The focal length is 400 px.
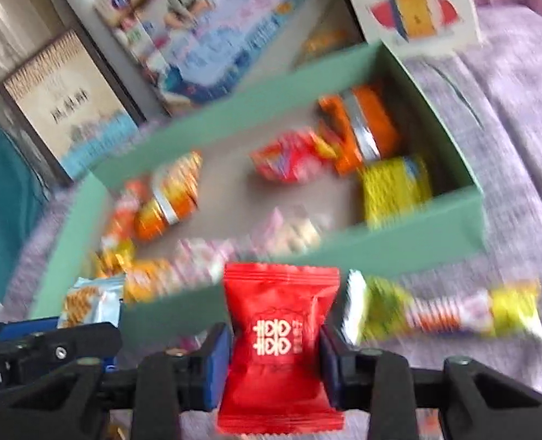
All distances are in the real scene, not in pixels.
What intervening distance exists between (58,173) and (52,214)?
0.085 metres

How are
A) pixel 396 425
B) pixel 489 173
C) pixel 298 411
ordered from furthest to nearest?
1. pixel 489 173
2. pixel 298 411
3. pixel 396 425

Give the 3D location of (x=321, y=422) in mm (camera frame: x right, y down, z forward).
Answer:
(16, 64, 117)

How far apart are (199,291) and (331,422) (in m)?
0.155

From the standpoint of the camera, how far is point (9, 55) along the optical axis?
0.532 meters

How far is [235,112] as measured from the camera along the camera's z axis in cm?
42.6

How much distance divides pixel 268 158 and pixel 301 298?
25.0 centimetres

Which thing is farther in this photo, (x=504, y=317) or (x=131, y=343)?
(x=131, y=343)

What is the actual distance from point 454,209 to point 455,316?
0.059 m

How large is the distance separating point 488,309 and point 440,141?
0.129 m

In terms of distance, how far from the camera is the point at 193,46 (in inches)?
20.59

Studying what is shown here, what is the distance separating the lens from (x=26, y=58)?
0.516 metres

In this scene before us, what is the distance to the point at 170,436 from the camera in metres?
0.058

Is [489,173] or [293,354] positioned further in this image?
[489,173]

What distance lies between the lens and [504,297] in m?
0.189

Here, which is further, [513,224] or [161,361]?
[513,224]

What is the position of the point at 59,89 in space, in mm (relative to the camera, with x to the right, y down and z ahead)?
(-333, -209, 555)

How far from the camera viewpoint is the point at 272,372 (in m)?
0.125

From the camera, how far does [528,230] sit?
0.747ft

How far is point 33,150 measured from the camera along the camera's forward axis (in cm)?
61.9

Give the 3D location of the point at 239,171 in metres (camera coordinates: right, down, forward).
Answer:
(-0.033, -0.050, 0.415)

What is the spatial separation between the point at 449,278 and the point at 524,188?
9.1cm

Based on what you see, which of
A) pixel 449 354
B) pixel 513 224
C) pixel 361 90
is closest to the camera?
pixel 449 354
